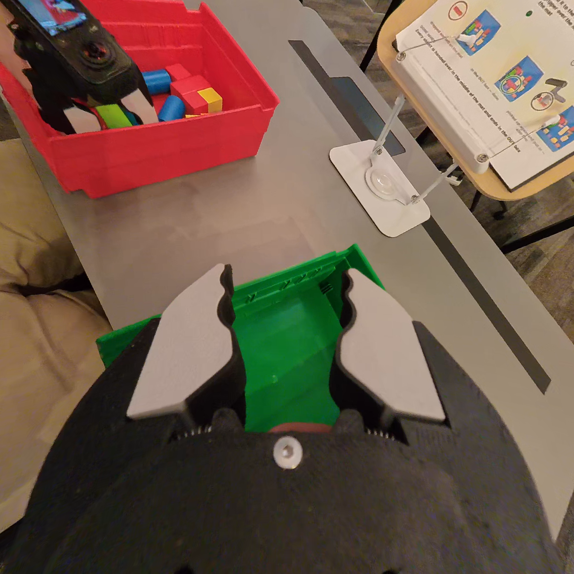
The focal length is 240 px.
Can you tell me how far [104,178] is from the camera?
0.30 meters

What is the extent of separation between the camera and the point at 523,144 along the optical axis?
0.32 meters

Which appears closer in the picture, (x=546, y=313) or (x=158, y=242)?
(x=158, y=242)

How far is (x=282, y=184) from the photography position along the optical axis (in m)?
0.43

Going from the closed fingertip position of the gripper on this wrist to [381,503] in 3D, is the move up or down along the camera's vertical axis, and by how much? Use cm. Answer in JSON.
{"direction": "down", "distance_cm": 4.8}

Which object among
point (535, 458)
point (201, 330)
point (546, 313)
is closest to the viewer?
point (201, 330)

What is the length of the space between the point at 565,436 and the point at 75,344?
0.80m

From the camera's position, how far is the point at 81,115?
25.9 cm

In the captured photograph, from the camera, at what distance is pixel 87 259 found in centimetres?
29.4

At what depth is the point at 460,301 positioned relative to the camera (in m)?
0.47

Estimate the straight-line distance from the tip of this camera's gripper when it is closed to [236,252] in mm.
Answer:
233

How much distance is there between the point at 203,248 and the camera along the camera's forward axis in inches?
13.61

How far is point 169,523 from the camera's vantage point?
0.04m

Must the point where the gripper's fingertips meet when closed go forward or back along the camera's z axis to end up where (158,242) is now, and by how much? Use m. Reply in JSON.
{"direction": "forward", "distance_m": 0.185}

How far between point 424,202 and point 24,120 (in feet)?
2.17

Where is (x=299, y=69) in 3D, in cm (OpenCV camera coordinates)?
(3.0, -51.8, 57.3)

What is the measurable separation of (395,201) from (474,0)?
27.8 centimetres

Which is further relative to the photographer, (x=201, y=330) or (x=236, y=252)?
(x=236, y=252)

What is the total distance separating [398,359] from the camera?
74mm

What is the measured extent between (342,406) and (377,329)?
0.094 feet

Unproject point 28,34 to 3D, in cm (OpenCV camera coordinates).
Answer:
(-21.3, -20.8, 19.9)

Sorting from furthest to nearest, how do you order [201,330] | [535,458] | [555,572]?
[535,458] → [201,330] → [555,572]

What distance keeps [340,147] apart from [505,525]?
23.06 inches

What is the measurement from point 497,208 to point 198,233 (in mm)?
2525

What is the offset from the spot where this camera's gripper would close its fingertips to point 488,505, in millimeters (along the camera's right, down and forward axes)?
(38, 52, -98)

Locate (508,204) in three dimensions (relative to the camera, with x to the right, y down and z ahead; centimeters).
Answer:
(189.2, -70.7, 206.1)

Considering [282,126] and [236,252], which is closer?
[236,252]
